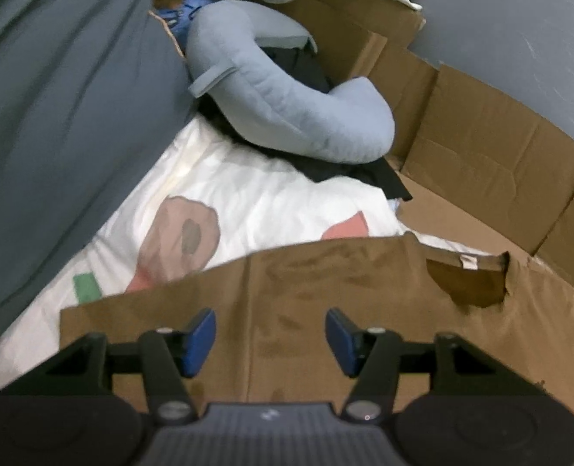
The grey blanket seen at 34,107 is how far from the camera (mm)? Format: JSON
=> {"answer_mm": 191}
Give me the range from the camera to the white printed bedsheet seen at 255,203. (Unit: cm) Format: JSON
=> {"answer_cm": 32.6}
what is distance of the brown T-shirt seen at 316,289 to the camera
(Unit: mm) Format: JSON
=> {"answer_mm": 296}
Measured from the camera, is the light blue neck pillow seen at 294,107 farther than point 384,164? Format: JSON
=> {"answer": false}
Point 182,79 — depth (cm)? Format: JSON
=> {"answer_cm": 31.5}
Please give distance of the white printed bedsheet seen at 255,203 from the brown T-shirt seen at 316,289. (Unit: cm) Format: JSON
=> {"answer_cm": 10.8}
